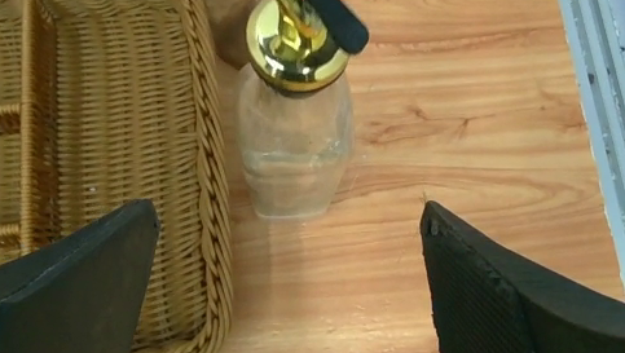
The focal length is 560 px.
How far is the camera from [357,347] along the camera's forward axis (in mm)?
411

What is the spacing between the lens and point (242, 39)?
15.51 inches

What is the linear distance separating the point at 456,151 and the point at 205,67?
0.207m

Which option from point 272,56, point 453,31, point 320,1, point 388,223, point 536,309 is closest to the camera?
point 536,309

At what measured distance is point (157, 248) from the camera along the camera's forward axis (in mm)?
408

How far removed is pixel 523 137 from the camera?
452 millimetres

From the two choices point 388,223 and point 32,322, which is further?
point 388,223

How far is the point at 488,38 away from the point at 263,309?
0.290 m

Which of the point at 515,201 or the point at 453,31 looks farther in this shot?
the point at 453,31

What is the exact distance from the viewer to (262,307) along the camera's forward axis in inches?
16.25

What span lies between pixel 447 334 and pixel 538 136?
37.1 centimetres

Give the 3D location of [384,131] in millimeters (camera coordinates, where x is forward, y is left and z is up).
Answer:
(447, -58, 37)

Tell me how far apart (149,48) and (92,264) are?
1.196 feet

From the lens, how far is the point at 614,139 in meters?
0.491

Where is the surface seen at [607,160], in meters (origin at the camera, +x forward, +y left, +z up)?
(0.484, -0.256, 0.014)

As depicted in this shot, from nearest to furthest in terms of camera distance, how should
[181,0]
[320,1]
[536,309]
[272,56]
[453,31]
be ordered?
[536,309], [320,1], [272,56], [181,0], [453,31]

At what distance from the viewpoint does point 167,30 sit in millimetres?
444

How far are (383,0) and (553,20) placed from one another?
0.149m

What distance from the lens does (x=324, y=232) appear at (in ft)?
1.401

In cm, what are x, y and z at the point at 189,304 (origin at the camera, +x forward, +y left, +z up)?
(39.9, 8.7, -9.0)

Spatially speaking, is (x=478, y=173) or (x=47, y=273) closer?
(x=47, y=273)

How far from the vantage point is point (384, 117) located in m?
0.449

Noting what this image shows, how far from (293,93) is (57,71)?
0.314m
